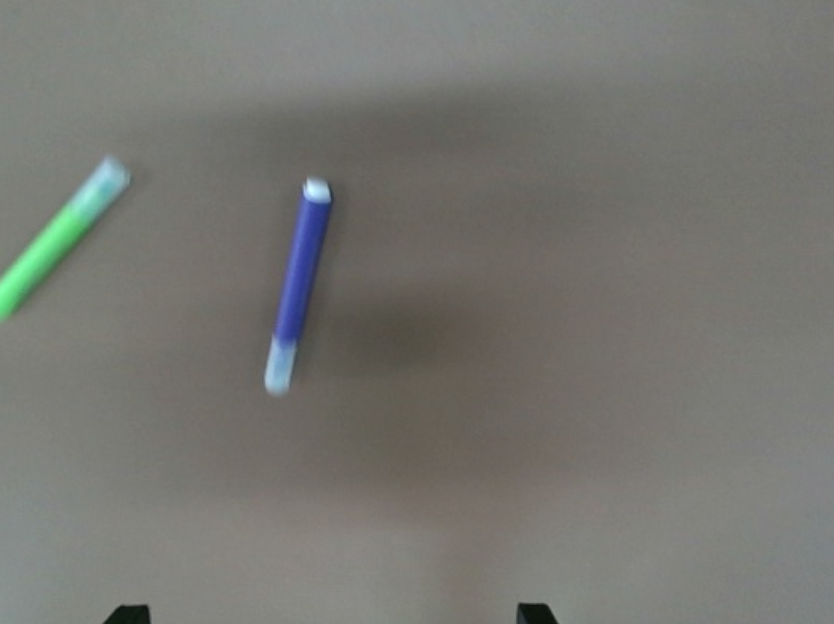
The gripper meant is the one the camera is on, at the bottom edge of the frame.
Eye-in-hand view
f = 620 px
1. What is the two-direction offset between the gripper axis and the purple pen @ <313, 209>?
2.2 cm to the left; 14.1 cm up
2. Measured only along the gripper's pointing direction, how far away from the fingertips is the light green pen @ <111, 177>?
18.0 cm
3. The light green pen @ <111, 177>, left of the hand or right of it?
left
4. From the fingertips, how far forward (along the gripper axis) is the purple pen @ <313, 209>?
18.1 cm
